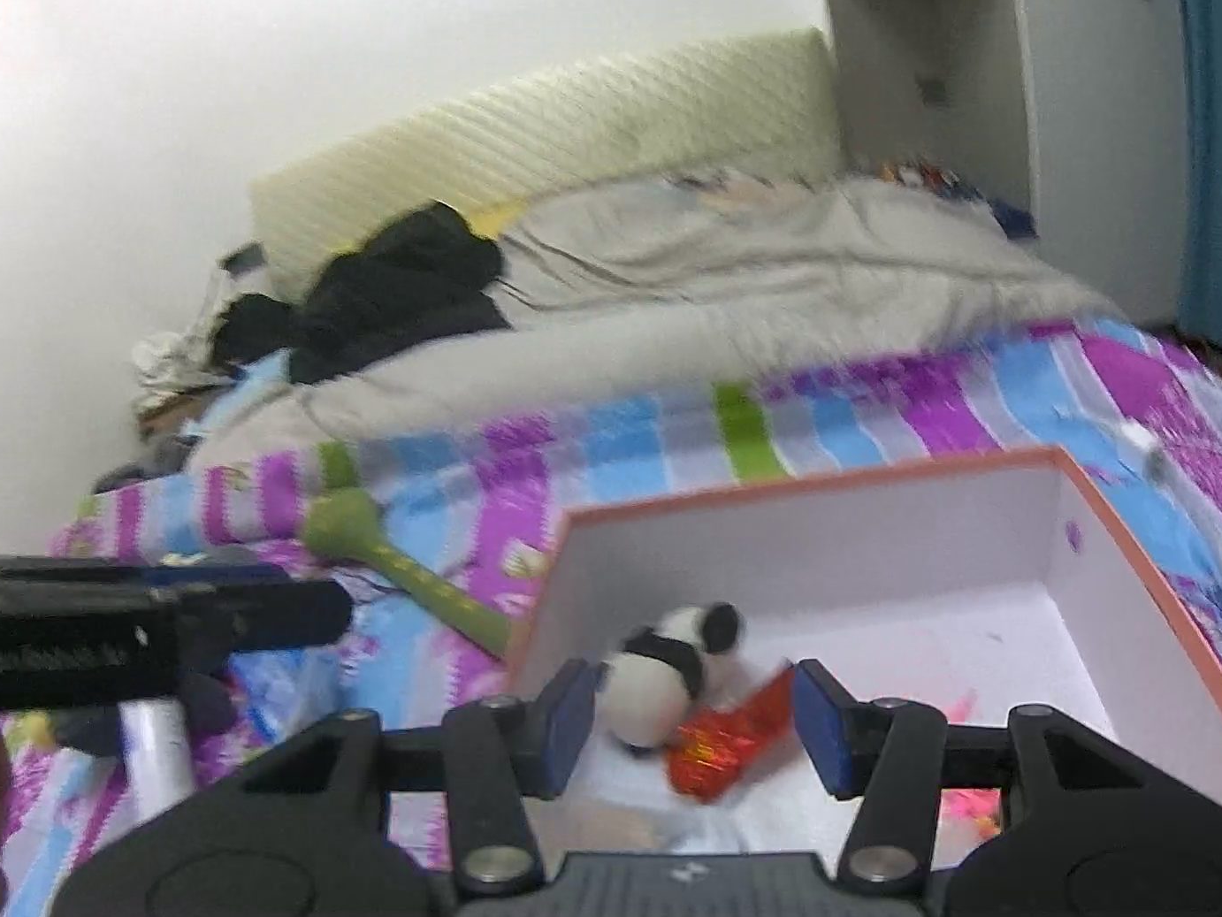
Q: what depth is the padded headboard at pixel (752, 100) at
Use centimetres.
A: 163.9
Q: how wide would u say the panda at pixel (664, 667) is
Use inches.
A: 2.3
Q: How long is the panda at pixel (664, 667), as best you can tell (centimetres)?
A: 10.9
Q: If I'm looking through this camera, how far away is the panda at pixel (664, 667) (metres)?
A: 0.393
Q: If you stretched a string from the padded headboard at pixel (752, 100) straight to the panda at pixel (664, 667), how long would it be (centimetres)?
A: 182.8
